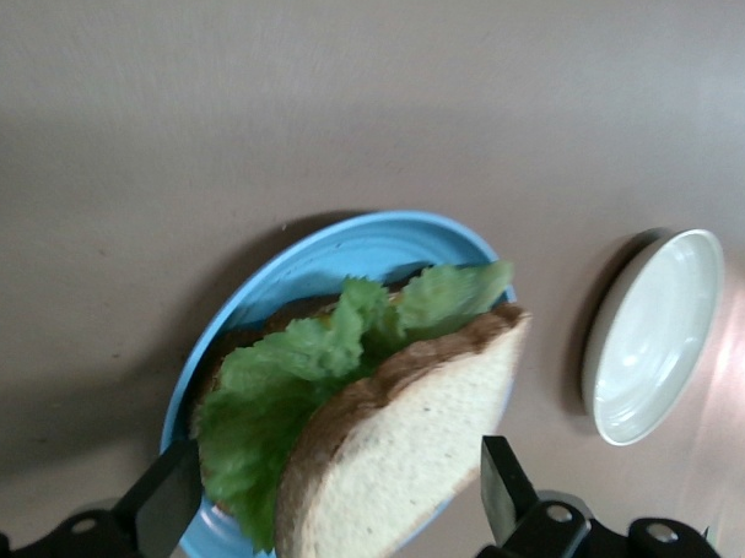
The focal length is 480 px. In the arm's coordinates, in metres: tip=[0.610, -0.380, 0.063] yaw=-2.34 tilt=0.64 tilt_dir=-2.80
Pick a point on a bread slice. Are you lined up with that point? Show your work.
Bread slice: at (392, 447)
Going straight down, the gripper lands at: (343, 448)
Gap right in the picture ≈ 0.017 m
Gap up in the picture ≈ -0.005 m
Picture right, in the arm's axes = (cos(yaw), sin(yaw)) = (cos(-2.34), sin(-2.34)) = (-0.696, -0.718)
Picture up, in the arm's axes = (-sin(yaw), cos(yaw)) = (0.718, -0.696)
Move = gap right × picture right + gap up × picture up = 0.017 × (-0.696, -0.718) + (-0.005) × (0.718, -0.696) = (-0.015, -0.009) m
Target = tip + move = (0.610, -0.380) + (-0.015, -0.009) = (0.595, -0.389) m
Length of the move = √((-0.015)² + (-0.009)²) = 0.017 m
Lined up (within 0.02 m)? 0.017 < 0.02, so yes
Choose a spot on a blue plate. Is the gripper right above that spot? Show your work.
Blue plate: at (378, 245)
Going straight down, the gripper lands at: (343, 448)
Gap right in the picture ≈ 0.057 m
Gap up in the picture ≈ 0.047 m
Picture right, in the arm's axes = (cos(yaw), sin(yaw)) = (cos(-2.34), sin(-2.34)) = (-0.696, -0.718)
Picture up, in the arm's axes = (-sin(yaw), cos(yaw)) = (0.718, -0.696)
Move = gap right × picture right + gap up × picture up = 0.057 × (-0.696, -0.718) + 0.047 × (0.718, -0.696) = (-0.006, -0.074) m
Target = tip + move = (0.610, -0.380) + (-0.006, -0.074) = (0.604, -0.454) m
Length of the move = √((-0.006)² + (-0.074)²) = 0.074 m
Lined up (within 0.02 m)? 0.074 ≥ 0.02, so no
